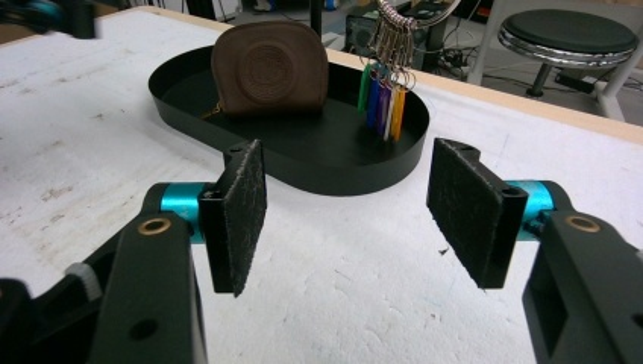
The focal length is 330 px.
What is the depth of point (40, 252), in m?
0.218
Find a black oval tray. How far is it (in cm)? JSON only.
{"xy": [326, 155], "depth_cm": 28.9}
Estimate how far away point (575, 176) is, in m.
0.269
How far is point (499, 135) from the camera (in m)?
0.310
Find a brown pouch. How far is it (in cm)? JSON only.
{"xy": [269, 53], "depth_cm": 30.6}
